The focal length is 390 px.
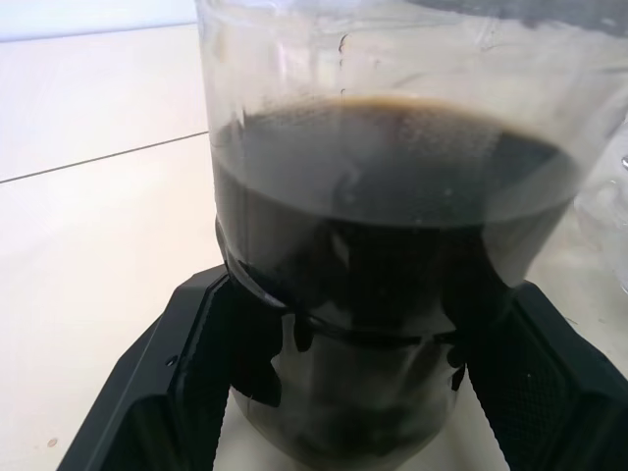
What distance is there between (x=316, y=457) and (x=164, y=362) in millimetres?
43

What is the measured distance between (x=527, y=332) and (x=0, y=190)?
23.5 cm

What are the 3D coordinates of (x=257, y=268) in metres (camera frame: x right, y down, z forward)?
(-0.010, 0.005, 0.067)

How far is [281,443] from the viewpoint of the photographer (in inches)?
3.40

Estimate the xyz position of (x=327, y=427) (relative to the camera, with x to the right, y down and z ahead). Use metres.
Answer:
(0.003, 0.038, 0.077)

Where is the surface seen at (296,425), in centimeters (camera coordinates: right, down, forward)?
(-0.4, 3.9, 8.0)

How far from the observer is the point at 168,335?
0.213ft

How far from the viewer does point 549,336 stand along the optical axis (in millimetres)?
66

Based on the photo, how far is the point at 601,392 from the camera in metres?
0.058

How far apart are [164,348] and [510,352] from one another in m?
0.062

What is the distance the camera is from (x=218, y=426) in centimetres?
7.4

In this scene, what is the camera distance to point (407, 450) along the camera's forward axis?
86 mm

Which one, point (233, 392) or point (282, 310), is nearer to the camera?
point (282, 310)

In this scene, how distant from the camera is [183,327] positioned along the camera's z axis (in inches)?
2.58

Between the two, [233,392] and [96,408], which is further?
[233,392]

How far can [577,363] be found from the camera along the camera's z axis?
0.202ft

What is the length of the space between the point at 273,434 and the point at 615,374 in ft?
0.218

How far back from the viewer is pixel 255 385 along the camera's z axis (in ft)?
0.262

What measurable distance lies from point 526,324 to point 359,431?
3.8 cm
